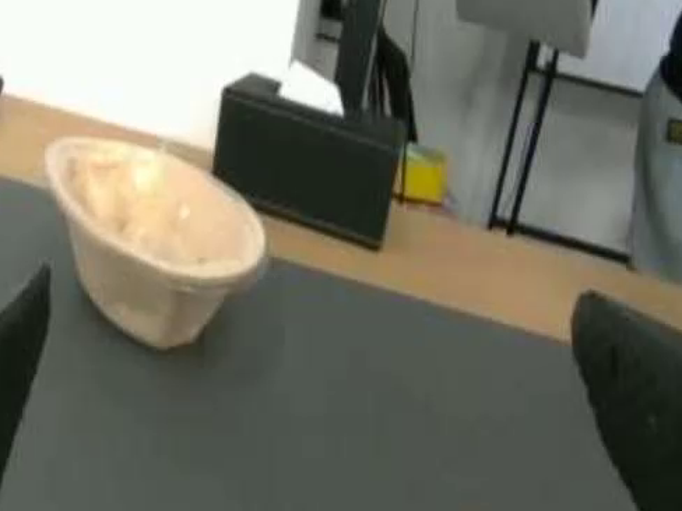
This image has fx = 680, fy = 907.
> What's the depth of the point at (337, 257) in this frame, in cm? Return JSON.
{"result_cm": 70.2}
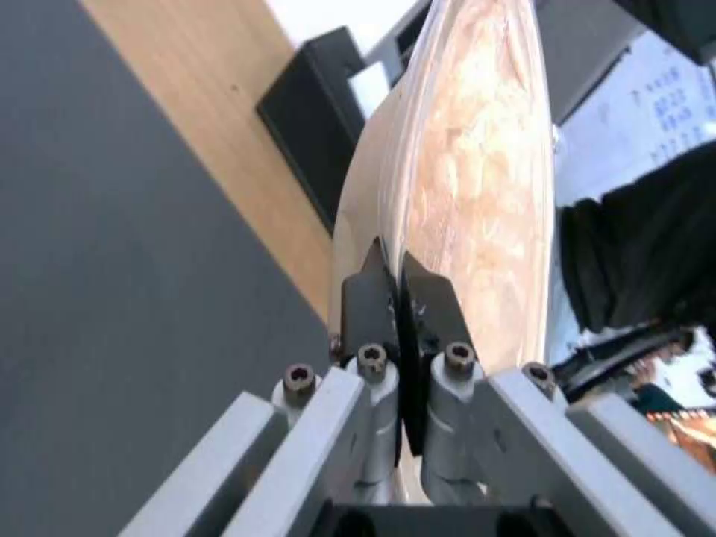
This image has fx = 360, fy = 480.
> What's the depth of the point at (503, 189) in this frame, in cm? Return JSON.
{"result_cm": 19.7}
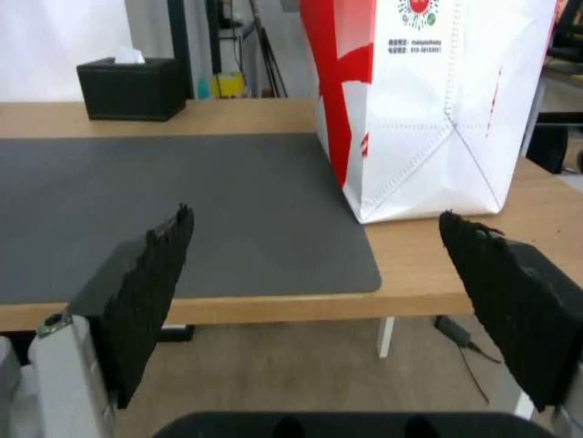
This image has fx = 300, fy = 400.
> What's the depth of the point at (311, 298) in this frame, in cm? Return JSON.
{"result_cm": 31.0}
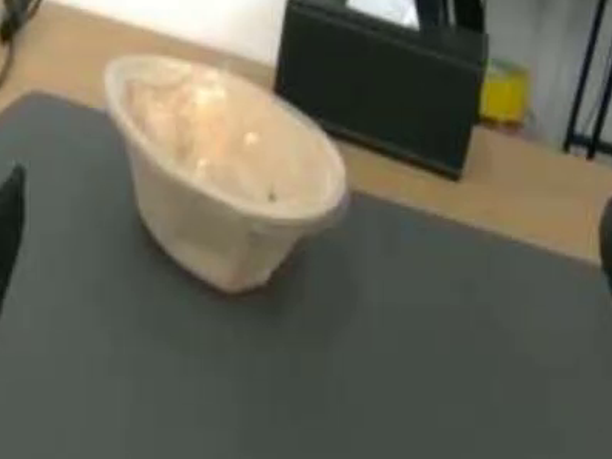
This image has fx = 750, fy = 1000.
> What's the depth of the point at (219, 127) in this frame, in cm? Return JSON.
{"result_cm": 56.7}
